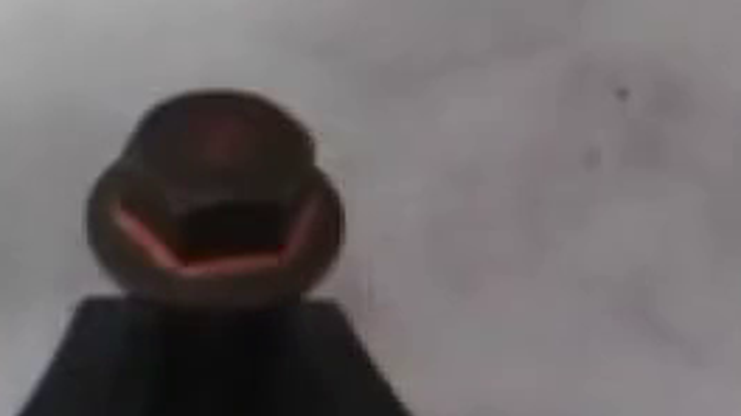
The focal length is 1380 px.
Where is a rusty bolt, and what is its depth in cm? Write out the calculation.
Pixel: (217, 215)
Opposite edges: (91, 199), (338, 199)
Apparent size = 338 - 91 = 247 px
True size ≈ 1.9 cm
Distance = focal length * true size / apparent size = 1380 * 1.9 / 247 = 10.6 cm
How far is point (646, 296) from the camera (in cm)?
14.7
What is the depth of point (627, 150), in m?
0.143
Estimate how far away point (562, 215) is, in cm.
14.4
